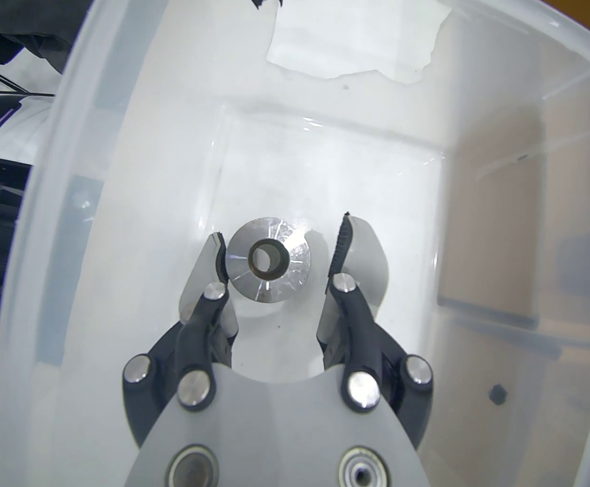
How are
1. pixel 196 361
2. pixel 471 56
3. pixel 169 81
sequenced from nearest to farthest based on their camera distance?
pixel 196 361, pixel 471 56, pixel 169 81

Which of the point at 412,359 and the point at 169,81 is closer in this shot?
the point at 412,359

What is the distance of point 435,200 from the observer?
0.17 metres

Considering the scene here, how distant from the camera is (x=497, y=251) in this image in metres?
0.12

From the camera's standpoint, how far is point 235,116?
15.0 centimetres

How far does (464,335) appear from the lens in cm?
13.5

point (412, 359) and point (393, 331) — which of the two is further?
point (393, 331)

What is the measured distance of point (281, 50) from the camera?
157 mm

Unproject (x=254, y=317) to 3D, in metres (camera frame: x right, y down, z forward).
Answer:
(-0.027, 0.048, 0.147)

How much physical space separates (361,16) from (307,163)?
0.14 meters

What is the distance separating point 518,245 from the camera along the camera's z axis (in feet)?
0.37

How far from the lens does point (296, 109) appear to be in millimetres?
151

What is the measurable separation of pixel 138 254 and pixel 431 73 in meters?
0.19

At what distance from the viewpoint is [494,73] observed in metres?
0.10

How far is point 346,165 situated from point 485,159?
0.292ft

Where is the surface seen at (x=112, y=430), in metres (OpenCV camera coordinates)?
(-0.115, 0.118, 0.132)

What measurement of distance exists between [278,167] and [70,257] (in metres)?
0.14

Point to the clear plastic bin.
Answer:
(89, 181)
